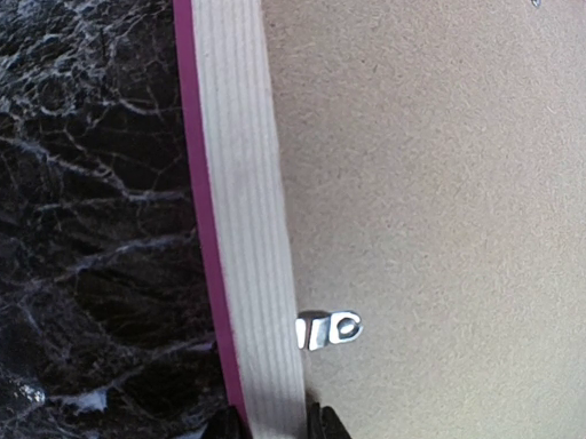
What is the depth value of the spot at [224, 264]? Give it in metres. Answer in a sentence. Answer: From the lens, the spot at [224, 264] is about 0.077 metres away.
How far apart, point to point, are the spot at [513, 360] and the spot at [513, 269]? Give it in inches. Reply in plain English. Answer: Straight-line distance, the spot at [513, 360] to the spot at [513, 269]: 1.7 inches.
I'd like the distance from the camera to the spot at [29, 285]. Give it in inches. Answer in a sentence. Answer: The distance from the camera to the spot at [29, 285] is 2.9 inches.
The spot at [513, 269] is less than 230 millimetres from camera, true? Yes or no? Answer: Yes.
